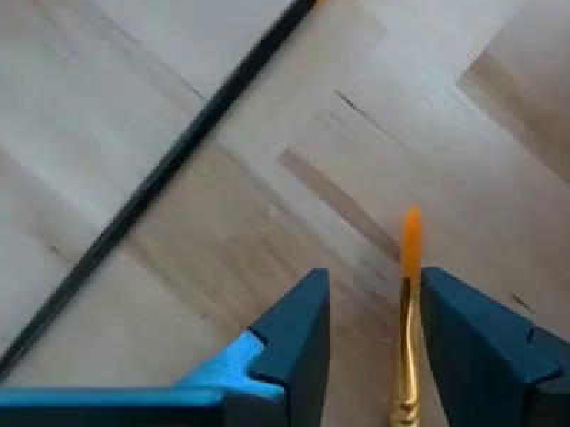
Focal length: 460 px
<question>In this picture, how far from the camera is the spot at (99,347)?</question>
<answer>It's roughly 12.6 cm from the lens.</answer>
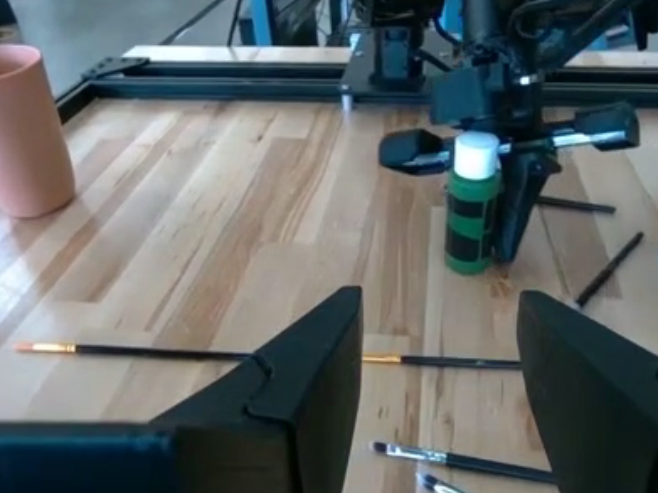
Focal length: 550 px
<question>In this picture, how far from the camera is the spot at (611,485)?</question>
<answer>It's roughly 6.7 cm from the lens.</answer>
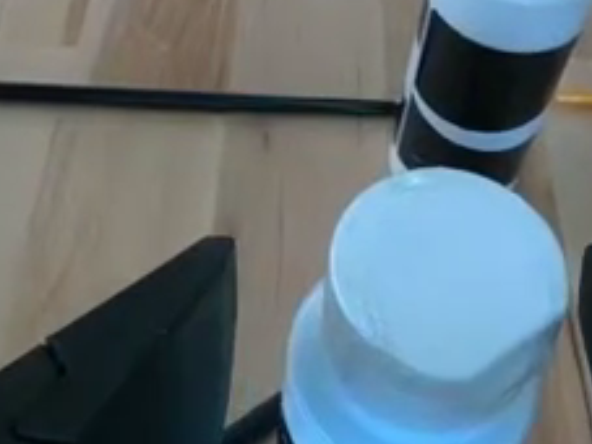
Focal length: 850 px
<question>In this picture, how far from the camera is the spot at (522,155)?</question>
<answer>It's roughly 19.7 cm from the lens.</answer>
